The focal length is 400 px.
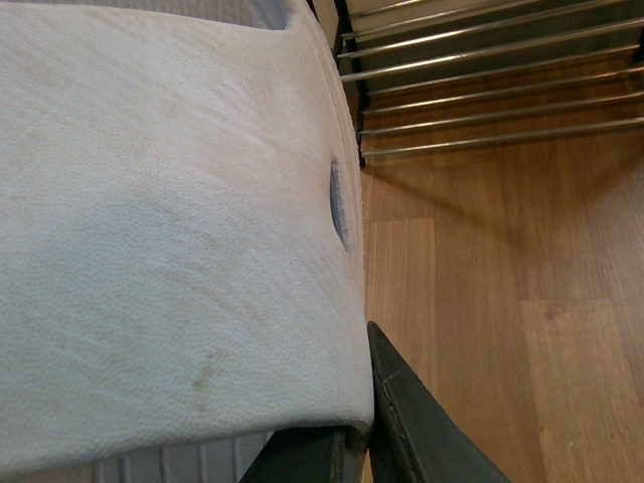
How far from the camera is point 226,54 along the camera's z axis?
7.3cm

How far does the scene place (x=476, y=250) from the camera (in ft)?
1.862

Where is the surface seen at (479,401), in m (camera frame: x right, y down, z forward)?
(0.186, 0.185, 0.472)

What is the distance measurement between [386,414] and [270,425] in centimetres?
2.1

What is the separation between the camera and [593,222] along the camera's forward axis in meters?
0.530

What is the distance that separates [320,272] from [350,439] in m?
0.029

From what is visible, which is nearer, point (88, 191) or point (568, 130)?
point (88, 191)

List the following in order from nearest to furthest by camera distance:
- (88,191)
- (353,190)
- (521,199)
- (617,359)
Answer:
1. (88,191)
2. (353,190)
3. (617,359)
4. (521,199)

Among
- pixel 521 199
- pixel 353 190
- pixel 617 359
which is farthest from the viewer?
pixel 521 199

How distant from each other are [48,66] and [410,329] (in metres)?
0.526

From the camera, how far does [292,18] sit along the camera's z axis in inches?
3.77

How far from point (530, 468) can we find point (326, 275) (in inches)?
18.96

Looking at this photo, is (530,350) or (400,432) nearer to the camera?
(400,432)

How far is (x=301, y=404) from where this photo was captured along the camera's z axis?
60mm

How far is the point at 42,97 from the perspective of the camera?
0.200 feet

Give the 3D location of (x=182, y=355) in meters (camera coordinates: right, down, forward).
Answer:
(-0.019, 0.015, 0.055)

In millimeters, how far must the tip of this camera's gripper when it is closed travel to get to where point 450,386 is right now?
445

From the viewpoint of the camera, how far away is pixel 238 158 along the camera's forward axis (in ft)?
0.216

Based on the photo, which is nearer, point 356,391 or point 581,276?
point 356,391

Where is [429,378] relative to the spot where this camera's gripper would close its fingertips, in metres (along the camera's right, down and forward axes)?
(0.127, 0.145, 0.405)

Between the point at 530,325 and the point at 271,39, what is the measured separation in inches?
20.35

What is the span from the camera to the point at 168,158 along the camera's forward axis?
0.061m

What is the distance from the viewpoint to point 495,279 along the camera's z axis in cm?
54.0

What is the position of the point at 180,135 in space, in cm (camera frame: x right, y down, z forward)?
(-2.3, -1.8, 6.4)

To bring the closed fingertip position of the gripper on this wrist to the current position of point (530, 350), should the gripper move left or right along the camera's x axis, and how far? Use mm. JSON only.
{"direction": "right", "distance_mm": 247}

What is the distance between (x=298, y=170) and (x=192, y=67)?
25 millimetres

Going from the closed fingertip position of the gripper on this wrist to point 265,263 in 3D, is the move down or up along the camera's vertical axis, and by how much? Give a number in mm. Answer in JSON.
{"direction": "up", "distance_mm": 20}
